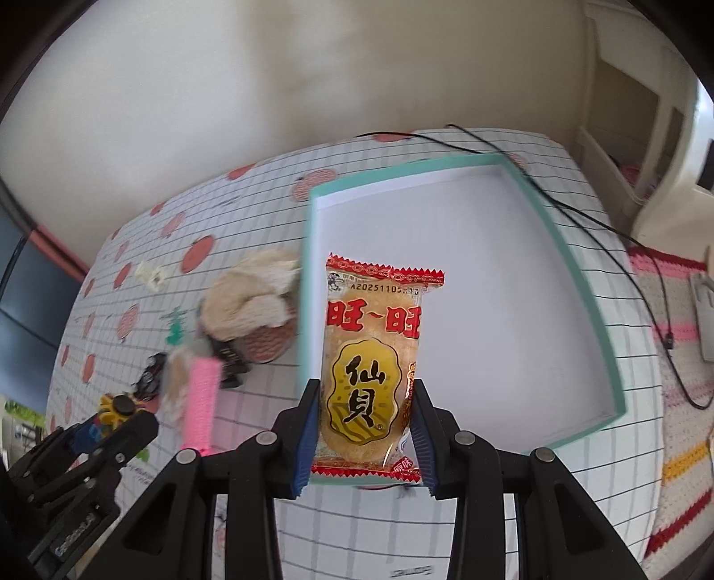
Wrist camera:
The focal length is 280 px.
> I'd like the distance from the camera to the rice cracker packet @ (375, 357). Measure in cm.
10.8
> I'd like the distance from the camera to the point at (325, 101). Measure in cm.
37.6
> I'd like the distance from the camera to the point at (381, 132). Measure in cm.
42.5
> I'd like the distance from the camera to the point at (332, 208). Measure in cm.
32.1
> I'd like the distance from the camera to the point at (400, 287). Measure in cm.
11.1
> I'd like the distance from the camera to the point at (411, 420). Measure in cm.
10.5
